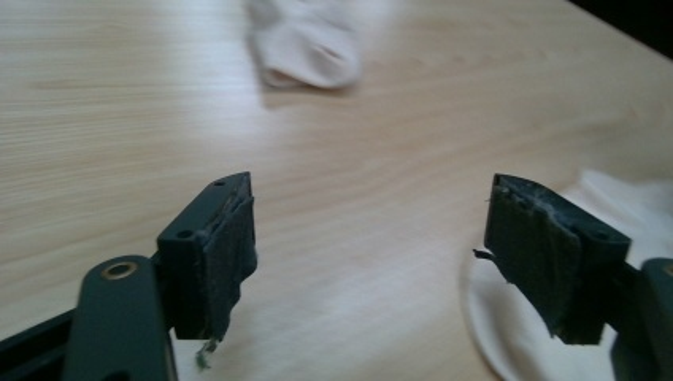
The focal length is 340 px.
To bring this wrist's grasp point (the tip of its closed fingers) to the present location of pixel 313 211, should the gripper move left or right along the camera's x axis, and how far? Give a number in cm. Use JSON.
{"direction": "left", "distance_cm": 2.1}

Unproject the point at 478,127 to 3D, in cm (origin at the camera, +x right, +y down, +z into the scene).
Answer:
(10.0, -4.3, 23.9)

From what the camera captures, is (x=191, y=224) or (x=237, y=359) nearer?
(x=191, y=224)

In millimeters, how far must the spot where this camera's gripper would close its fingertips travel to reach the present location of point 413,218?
64

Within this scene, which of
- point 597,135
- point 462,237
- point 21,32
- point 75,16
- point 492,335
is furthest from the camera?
point 597,135

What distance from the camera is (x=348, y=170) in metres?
0.18

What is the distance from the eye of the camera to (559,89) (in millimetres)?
314

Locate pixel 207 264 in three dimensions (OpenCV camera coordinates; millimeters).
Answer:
(-25, 15, 67)

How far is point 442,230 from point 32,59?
0.23 metres

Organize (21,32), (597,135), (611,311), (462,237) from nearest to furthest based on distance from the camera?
1. (611,311)
2. (462,237)
3. (21,32)
4. (597,135)

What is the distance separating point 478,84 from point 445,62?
0.119 feet

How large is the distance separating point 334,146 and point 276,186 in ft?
0.15

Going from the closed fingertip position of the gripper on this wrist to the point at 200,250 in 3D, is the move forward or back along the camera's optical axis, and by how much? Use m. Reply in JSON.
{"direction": "back", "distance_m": 0.047}

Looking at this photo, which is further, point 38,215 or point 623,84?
point 623,84

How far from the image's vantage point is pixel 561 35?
425 millimetres

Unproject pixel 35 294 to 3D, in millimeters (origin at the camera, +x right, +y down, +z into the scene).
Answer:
(-98, 34, 112)

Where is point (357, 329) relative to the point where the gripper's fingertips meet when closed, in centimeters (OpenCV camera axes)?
(-0.2, 4.5, 1.5)

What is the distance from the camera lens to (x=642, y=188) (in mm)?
232

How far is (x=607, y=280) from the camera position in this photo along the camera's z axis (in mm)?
68

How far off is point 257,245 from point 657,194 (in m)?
0.27

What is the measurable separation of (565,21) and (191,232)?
58.6cm

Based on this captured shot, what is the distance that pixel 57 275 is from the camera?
0.12 meters

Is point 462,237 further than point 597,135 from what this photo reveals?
No

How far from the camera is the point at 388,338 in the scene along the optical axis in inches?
5.01

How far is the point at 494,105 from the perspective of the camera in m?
0.27

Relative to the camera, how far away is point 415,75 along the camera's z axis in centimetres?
26.9

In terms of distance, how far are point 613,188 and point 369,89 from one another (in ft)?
0.56
